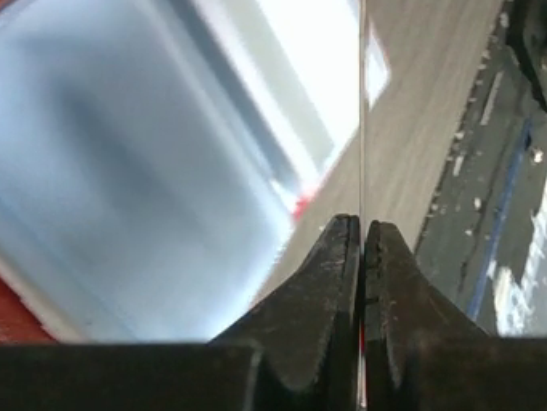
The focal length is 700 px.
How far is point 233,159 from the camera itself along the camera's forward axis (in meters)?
0.182

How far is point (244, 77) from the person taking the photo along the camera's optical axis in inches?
7.16

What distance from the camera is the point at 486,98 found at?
1.095 ft

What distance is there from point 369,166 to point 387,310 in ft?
0.530

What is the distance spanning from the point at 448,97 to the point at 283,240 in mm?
139

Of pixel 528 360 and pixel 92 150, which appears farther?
pixel 92 150

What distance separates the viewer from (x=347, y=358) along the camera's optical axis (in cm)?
8.7

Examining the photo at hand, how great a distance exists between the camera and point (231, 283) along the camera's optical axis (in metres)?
0.182

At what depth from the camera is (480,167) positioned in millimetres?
327

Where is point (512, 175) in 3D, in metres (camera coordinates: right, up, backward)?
(0.127, 0.015, -0.353)

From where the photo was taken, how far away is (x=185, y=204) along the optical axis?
0.171 meters

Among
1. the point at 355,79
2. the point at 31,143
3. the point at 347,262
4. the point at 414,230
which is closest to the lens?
the point at 347,262

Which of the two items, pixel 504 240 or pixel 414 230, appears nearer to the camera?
pixel 414 230

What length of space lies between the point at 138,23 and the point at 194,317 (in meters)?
0.070

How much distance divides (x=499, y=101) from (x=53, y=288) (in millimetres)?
264

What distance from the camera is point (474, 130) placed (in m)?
0.323

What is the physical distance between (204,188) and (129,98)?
30mm

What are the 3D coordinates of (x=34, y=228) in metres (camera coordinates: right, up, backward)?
(-0.045, -0.004, -0.142)

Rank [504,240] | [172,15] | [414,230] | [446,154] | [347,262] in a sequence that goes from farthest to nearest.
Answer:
[504,240]
[446,154]
[414,230]
[172,15]
[347,262]

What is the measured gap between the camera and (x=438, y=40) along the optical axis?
29.0 centimetres

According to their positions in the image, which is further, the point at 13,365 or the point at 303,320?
the point at 303,320

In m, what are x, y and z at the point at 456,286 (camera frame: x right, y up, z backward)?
(0.083, -0.037, -0.310)

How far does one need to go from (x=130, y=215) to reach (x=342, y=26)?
3.70 inches
